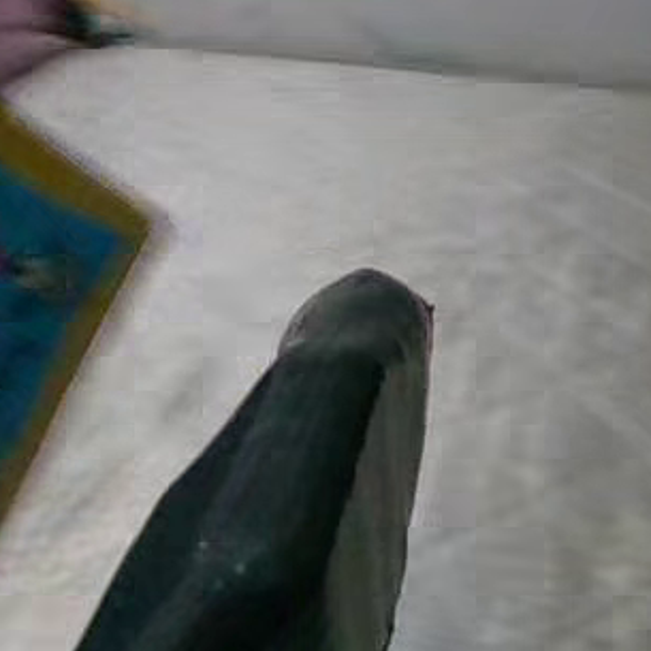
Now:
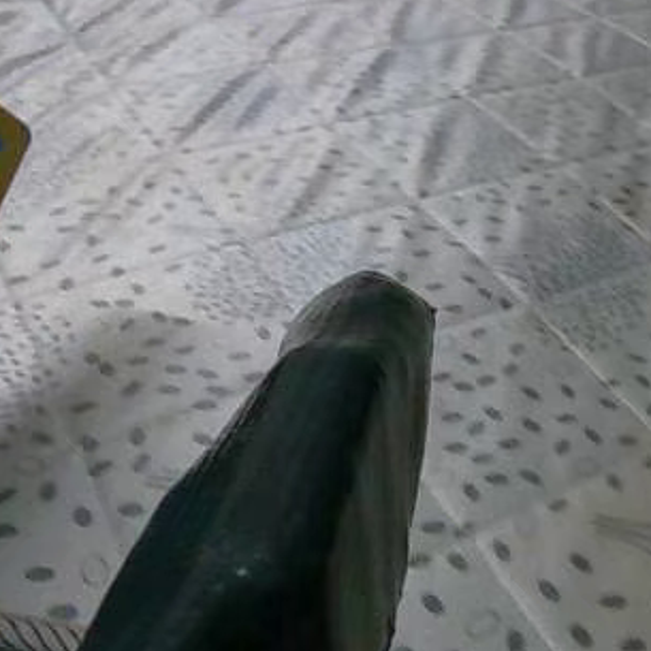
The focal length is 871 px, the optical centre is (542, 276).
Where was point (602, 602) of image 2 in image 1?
out of view
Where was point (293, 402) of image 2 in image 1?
on the gripper
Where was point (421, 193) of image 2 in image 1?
out of view
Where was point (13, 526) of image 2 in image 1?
out of view
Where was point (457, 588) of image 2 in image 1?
out of view
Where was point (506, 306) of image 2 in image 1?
out of view
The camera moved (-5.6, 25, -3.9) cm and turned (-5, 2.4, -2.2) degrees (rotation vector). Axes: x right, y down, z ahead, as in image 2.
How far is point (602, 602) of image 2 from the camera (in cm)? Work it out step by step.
Match in image 1: out of view, so can't triangulate
Depth ≈ 29.2 cm
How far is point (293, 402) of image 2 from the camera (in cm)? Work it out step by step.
Match in image 1: it moves with the camera, so can't triangulate
Depth ≈ 6.8 cm
